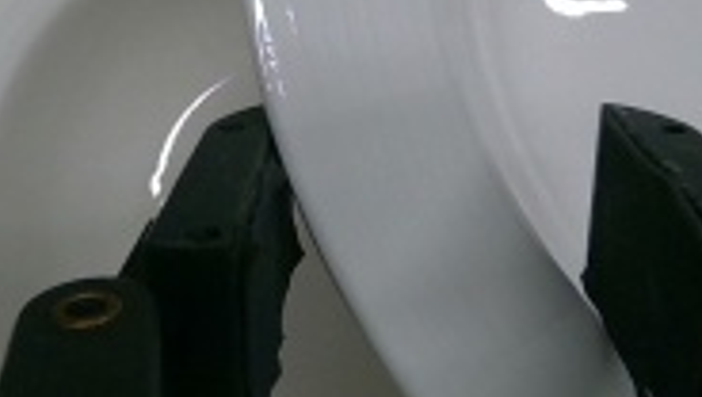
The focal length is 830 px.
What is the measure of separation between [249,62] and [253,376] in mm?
115

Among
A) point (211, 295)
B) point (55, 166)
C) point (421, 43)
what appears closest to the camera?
point (211, 295)

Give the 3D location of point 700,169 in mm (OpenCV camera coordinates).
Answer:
(35, -3, 81)

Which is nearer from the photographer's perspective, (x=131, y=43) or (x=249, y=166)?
(x=249, y=166)

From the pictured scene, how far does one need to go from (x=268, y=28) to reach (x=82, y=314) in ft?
0.123

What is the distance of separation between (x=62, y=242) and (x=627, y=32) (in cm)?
11.3

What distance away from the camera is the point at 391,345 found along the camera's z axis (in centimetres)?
8.5

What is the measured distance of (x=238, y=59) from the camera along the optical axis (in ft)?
0.598

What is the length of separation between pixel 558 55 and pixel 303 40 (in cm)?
7.3

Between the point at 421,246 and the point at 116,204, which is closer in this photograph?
the point at 421,246

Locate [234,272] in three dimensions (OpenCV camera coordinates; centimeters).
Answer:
(-1.0, 0.6, 7.4)

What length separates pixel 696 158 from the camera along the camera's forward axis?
8.3 cm

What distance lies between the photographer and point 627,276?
87mm

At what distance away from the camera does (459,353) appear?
0.286ft

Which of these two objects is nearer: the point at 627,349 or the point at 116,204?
the point at 627,349

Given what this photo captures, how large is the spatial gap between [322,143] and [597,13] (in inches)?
3.54

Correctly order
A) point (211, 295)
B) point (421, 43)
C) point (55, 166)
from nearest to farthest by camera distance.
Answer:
point (211, 295)
point (421, 43)
point (55, 166)

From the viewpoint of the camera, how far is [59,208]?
0.151 m

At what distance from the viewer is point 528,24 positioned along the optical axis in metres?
0.149

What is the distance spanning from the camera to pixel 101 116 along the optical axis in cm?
16.1

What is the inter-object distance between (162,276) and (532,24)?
9.8 centimetres

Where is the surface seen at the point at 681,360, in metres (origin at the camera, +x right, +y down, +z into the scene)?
(0.031, 0.015, 0.078)

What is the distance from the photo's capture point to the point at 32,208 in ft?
0.476
